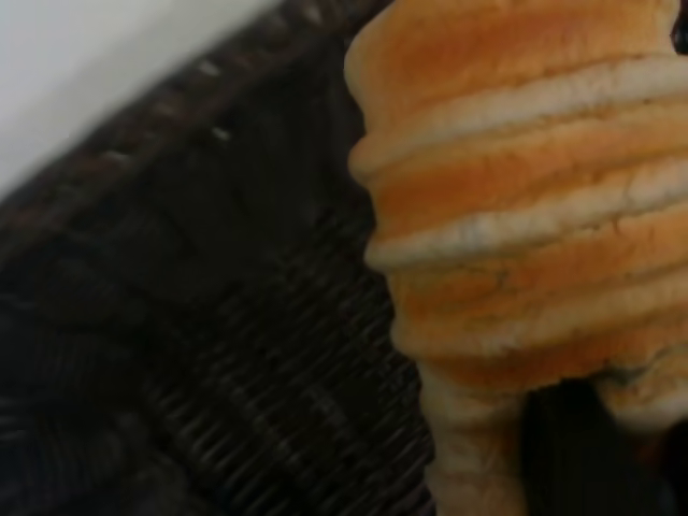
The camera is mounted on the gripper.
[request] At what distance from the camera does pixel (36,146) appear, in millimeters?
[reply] 260 mm.
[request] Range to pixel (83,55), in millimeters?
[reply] 265 mm.
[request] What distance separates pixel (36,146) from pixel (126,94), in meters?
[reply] 0.040 m.
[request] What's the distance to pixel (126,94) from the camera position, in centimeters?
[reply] 26.6 cm.
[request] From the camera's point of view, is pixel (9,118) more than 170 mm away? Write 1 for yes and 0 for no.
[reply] 1
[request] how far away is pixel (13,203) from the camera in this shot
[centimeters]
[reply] 25.5 cm.
